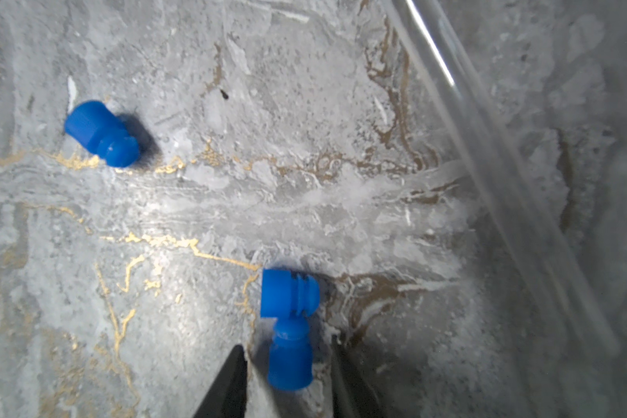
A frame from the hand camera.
Quick question: if the gripper goes left, does it move toward the blue stopper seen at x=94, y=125?
A) No
B) Yes
B)
Is the bare tube sitting left or right of the blue stopper in the photo?
A) right
B) left
A)
Tell me whether the blue stopper needs to go down or up in the image to reach the bare tube.
A) down
B) up
A)
